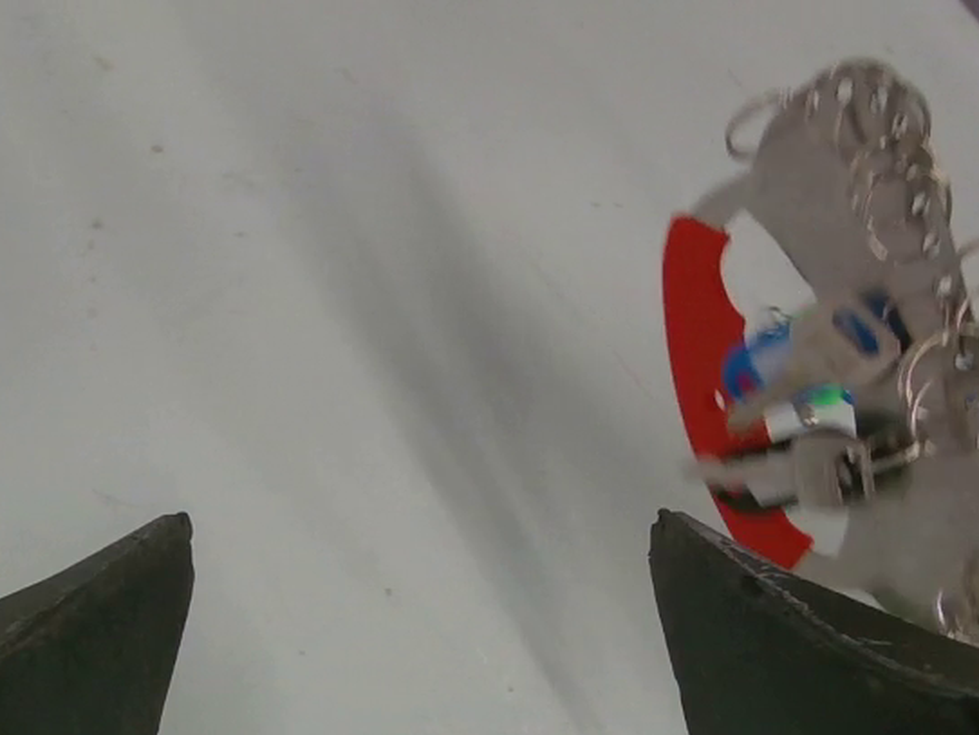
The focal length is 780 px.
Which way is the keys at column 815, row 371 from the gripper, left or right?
right

